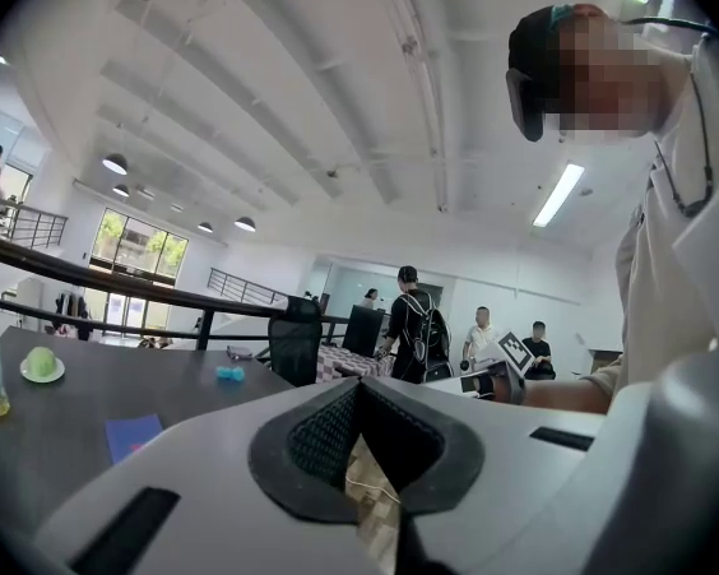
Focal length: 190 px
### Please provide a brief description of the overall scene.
The photo shows a bright indoor space with a high white ceiling, seen from above a gripper with dark jaws. A dark table on the left holds a few small items, including a green object on a white dish and a flat blue item. Several people are present, including one close to the camera on the right and others further back.

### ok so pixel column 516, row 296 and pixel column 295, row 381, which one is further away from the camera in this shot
Pixel column 516, row 296

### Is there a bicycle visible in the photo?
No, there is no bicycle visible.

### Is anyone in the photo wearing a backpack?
Yes, a person standing in the background is wearing a backpack.

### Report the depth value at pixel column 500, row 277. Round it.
3.0 m

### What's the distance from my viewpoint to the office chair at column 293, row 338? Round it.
1.3 m

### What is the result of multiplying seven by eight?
Seven multiplied by eight equals fifty-six.

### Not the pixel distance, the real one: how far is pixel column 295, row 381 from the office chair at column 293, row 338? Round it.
0.3 m

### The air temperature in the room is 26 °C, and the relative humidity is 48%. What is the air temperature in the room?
It is 26 °C.

